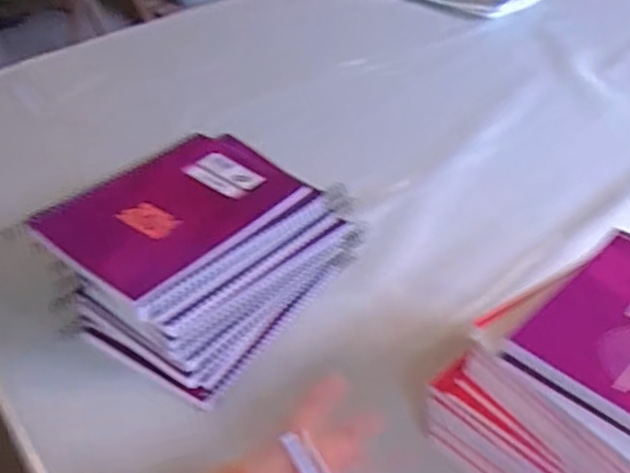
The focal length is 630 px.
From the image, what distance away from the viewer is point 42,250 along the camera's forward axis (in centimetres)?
56.8

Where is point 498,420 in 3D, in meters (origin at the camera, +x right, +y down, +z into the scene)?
(0.125, 0.126, 0.433)

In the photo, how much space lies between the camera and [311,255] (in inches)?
23.56

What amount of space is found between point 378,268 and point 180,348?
0.753 feet

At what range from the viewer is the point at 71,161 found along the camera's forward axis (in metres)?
1.155

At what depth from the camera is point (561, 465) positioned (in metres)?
0.405

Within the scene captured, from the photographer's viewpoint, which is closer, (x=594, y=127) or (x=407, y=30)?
(x=594, y=127)

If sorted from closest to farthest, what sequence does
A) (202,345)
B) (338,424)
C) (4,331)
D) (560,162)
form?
1. (338,424)
2. (202,345)
3. (4,331)
4. (560,162)

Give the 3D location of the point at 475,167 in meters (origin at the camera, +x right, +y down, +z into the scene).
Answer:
(0.198, -0.085, 0.782)

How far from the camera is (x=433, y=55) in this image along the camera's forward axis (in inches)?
41.60

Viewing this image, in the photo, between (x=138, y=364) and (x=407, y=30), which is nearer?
(x=138, y=364)

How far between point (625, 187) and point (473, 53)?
1.294 feet

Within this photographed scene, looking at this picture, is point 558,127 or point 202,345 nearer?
point 202,345

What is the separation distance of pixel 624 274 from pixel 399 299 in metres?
0.234

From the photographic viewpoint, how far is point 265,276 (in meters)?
0.566

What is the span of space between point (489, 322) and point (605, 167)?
0.432m

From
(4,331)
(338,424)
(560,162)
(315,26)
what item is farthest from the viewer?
(315,26)

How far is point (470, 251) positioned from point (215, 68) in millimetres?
626

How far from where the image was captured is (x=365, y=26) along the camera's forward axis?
4.170 feet

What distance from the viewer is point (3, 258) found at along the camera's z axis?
1.939 feet

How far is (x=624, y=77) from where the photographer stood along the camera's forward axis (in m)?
0.965

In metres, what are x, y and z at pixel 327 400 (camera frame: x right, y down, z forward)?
(0.008, 0.101, 0.393)

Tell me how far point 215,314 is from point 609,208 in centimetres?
45.9
